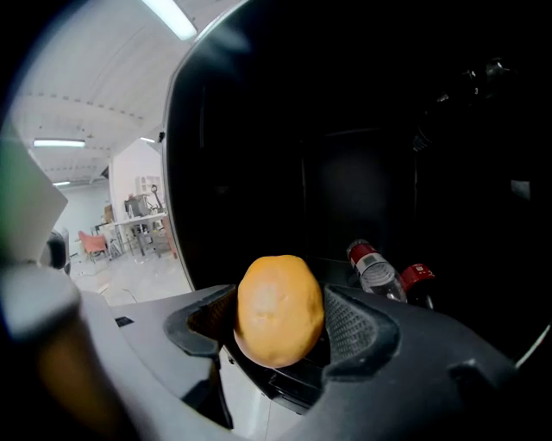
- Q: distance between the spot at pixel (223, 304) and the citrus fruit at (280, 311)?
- around 3.6 cm
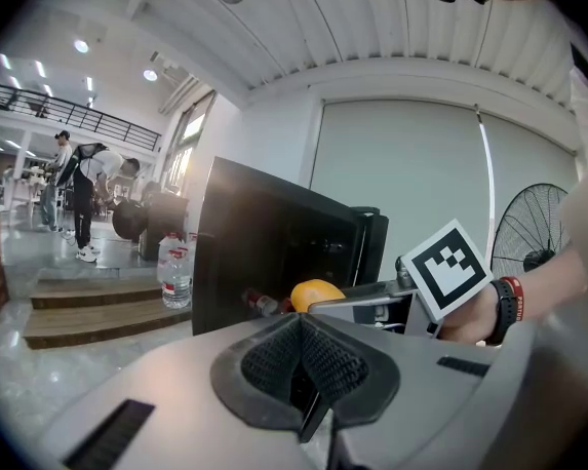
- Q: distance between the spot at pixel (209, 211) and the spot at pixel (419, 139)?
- around 192.6 cm
